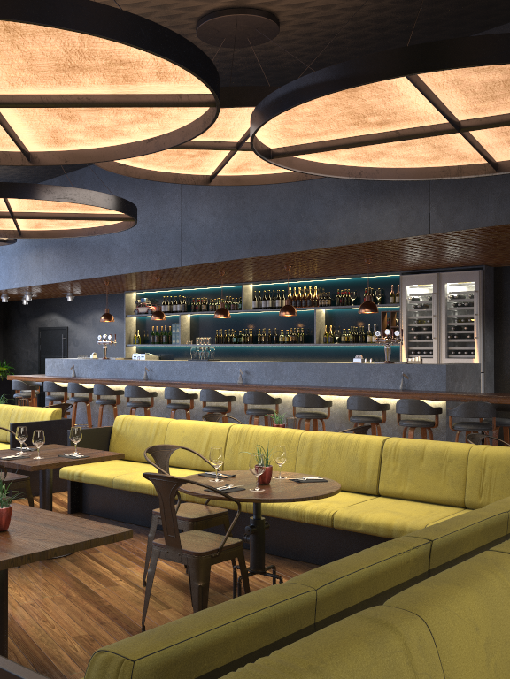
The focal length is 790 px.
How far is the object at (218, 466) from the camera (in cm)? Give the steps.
Edges: (216, 447), (216, 481)
Real span: about 21.5 cm
Apparent span = 481 - 447 = 34 px
Distance from the camera = focal length * real span / apparent span = 790 * 21.5 / 34 = 499.6 cm
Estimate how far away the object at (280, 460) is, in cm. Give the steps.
Edges: (279, 445), (279, 478)
Real span: about 21.4 cm
Apparent span = 478 - 445 = 33 px
Distance from the camera = focal length * real span / apparent span = 790 * 21.4 / 33 = 512.3 cm
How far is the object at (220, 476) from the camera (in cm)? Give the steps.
Edges: (199, 474), (235, 477)
Real span: about 23.5 cm
Apparent span = sqrt((235 - 199)^2 + (477 - 474)^2) = 36 px
Distance from the camera = focal length * real span / apparent span = 790 * 23.5 / 36 = 515.7 cm
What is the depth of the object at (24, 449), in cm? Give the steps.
Edges: (10, 449), (40, 448)
Real span: about 24.7 cm
Apparent span = sqrt((40 - 10)^2 + (449 - 448)^2) = 30 px
Distance from the camera = focal length * real span / apparent span = 790 * 24.7 / 30 = 650.4 cm
